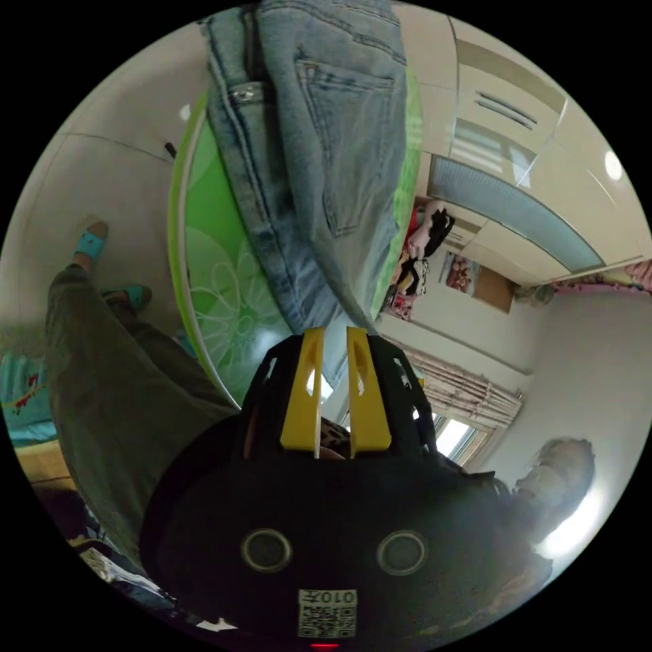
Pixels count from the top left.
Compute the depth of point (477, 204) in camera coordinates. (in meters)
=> 0.892 m
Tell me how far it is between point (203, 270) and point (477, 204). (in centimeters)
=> 160.3 cm
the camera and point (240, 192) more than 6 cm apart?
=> yes
